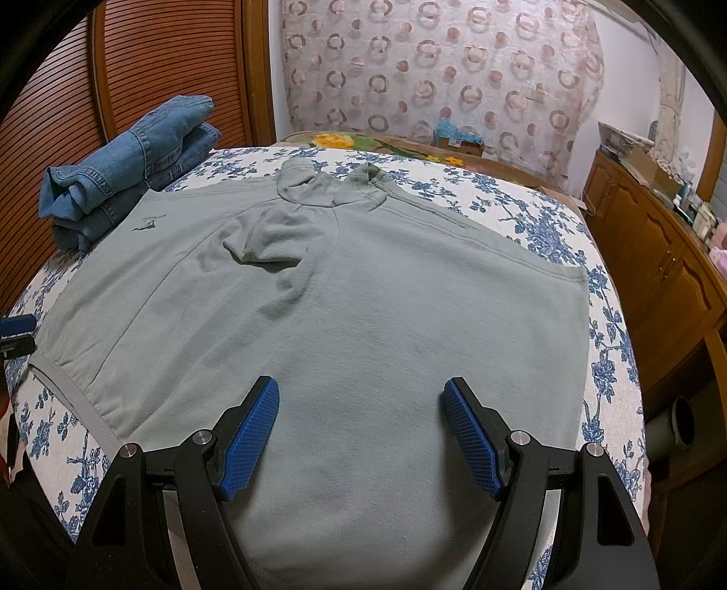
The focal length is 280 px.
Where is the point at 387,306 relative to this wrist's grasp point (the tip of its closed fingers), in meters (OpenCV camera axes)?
(0.013, -0.038, 0.030)

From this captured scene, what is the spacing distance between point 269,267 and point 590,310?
0.792 ft

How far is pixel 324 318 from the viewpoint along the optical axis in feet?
0.500

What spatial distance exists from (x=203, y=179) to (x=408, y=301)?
318mm

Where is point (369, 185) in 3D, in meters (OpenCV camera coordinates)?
(0.007, -0.120, 0.260)

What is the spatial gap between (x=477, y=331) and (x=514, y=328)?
0.092 ft

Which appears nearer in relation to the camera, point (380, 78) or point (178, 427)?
point (178, 427)

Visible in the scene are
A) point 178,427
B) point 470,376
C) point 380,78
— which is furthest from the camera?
point 380,78

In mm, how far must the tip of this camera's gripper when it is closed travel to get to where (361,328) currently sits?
33

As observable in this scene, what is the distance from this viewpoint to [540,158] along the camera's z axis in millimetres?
1408

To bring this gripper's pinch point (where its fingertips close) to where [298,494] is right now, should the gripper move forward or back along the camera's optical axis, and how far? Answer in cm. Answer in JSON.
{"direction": "back", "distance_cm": 3.7}

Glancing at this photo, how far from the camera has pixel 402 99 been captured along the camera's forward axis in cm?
150.8

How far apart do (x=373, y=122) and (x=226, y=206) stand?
6.230 feet

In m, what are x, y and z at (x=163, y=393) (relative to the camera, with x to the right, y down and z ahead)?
(-0.098, 0.041, 0.113)

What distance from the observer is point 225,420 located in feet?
0.272

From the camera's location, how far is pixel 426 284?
177 millimetres

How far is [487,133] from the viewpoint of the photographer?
146.8cm

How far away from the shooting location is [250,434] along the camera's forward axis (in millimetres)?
84

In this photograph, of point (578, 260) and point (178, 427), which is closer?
point (178, 427)

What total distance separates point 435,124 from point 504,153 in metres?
0.493

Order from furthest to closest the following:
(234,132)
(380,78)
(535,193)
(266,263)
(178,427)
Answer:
(380,78)
(234,132)
(535,193)
(266,263)
(178,427)

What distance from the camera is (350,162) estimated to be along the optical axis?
1.040 ft

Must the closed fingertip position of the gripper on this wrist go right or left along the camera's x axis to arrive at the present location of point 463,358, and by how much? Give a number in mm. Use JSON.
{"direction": "right", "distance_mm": 52}

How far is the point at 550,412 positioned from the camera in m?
0.121

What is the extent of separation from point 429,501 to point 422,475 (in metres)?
0.012

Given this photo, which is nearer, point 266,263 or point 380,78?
point 266,263

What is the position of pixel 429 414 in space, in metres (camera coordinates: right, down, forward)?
(0.030, 0.046, 0.118)
